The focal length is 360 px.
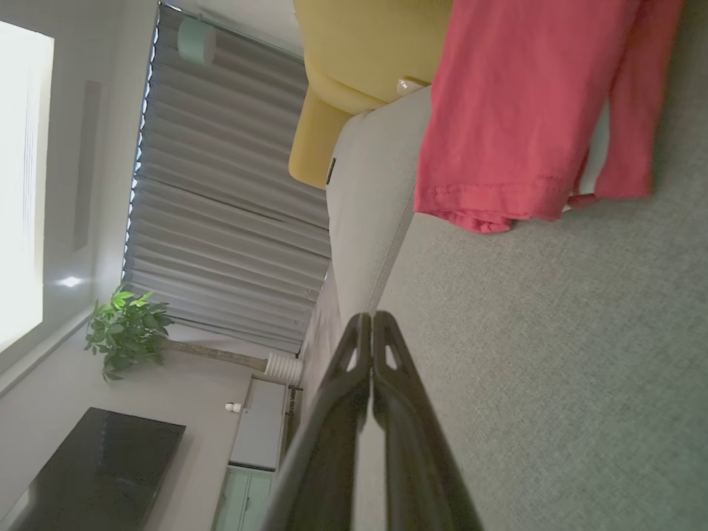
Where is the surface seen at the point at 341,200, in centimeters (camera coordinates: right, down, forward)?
(-4.2, -22.9, 130.5)

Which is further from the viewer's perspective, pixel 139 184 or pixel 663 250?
pixel 139 184

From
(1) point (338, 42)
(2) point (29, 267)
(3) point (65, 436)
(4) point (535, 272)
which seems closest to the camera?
(4) point (535, 272)

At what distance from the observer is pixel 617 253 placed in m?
0.149

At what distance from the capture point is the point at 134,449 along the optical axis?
2484 mm

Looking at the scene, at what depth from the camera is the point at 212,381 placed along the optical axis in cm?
350.5

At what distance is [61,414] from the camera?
8.698 feet

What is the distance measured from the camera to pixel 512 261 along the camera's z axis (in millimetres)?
209

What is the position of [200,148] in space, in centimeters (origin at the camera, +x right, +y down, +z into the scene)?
(-147.9, -112.7, 365.1)

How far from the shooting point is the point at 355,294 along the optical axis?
2.407 ft

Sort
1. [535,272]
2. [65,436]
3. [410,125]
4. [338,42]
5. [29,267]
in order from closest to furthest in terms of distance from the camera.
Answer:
[535,272], [410,125], [338,42], [65,436], [29,267]

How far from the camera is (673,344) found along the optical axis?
0.119 m

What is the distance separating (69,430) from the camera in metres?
2.545

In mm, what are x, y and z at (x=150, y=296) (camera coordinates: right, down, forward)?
(-2296, 356, 4136)

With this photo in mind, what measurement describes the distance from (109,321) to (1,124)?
165.4 centimetres

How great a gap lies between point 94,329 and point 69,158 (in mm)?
1477

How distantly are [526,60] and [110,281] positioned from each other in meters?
4.664

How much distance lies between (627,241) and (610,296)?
24mm

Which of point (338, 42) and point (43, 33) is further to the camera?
point (43, 33)

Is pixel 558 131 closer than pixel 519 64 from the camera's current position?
Yes

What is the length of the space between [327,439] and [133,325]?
3.763m

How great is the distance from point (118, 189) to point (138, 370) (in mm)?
1771

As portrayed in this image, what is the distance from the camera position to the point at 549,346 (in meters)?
0.167
